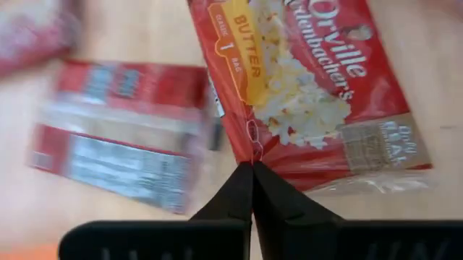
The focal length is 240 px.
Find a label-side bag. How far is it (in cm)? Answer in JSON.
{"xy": [123, 118], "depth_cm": 18.7}
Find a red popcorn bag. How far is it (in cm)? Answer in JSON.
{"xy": [317, 118], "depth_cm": 12.3}
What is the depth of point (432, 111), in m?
0.122
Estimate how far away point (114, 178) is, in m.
0.177
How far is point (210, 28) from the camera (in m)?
0.120
